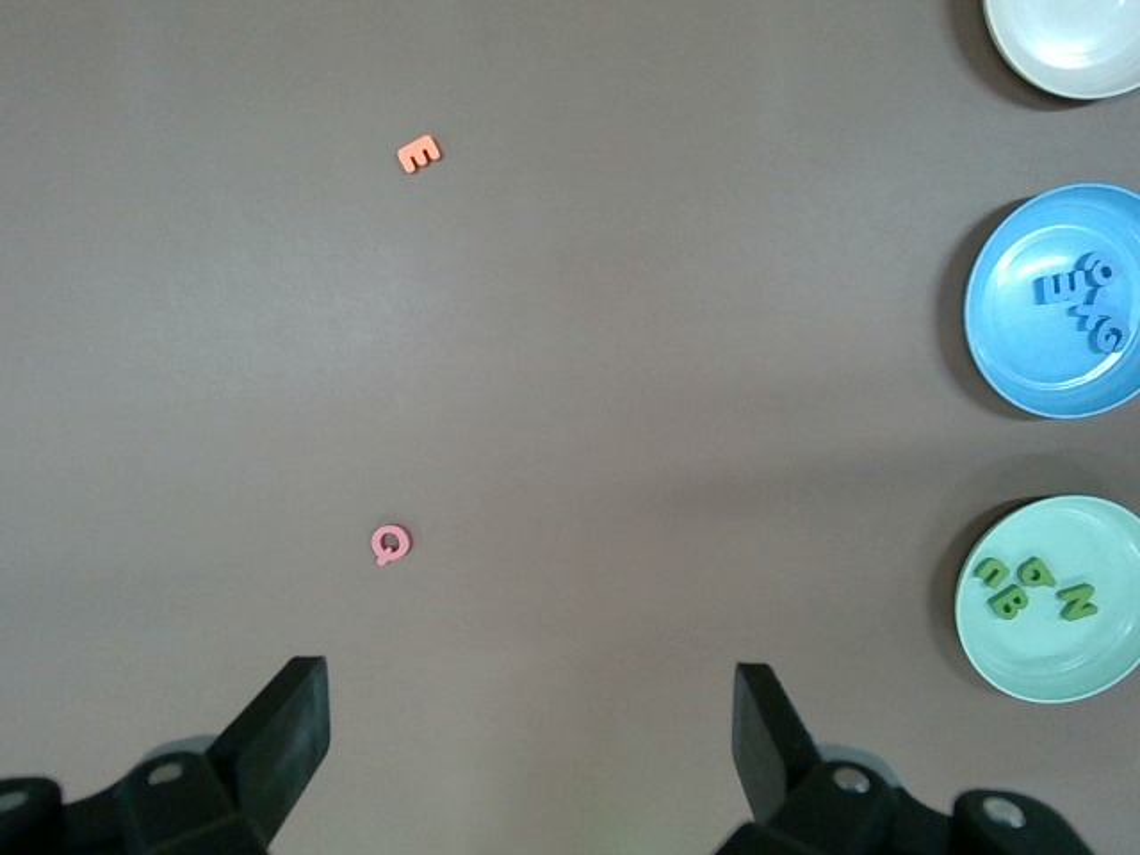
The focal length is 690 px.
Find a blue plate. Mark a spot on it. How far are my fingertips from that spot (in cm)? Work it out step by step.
Where the fingertips would meet: at (532, 696), depth ~ 16.4 cm
Blue plate: at (1055, 280), depth ~ 59.9 cm
Ahead = object depth - fingertip depth = 59.9 - 16.4 = 43.5 cm
Right of the fingertips ~ 43.1 cm
Down from the fingertips ~ -19.8 cm
Total distance = sqrt(ahead**2 + right**2 + down**2) = sqrt(43.5**2 + 43.1**2 + (-19.8)**2) = 64.4 cm
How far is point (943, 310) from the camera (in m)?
0.61
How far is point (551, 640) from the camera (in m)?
0.64
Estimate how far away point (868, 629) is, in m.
0.65
